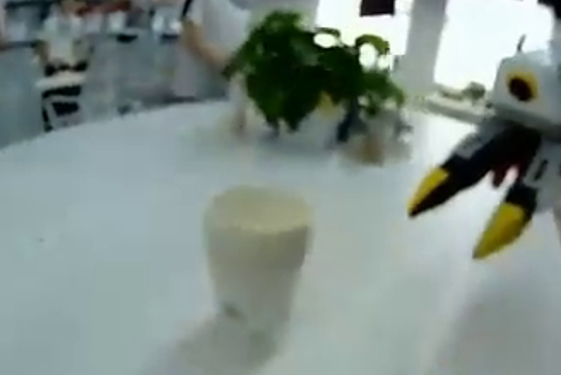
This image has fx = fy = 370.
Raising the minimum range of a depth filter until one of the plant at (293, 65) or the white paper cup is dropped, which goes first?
The white paper cup
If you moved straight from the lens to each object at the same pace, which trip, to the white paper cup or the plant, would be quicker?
The white paper cup
